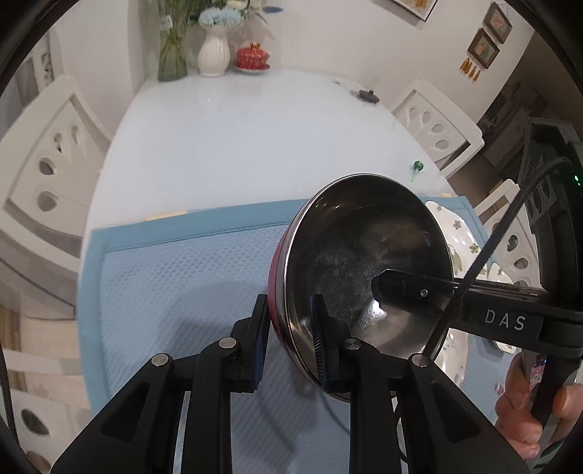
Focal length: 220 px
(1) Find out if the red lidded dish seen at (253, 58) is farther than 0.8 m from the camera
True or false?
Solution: false
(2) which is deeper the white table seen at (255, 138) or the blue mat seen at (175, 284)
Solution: the white table
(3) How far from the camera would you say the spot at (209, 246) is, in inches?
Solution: 9.4 in
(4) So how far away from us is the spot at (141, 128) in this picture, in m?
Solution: 0.328 m
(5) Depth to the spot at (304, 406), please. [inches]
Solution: 7.2 in
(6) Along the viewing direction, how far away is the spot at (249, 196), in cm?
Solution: 29.5 cm
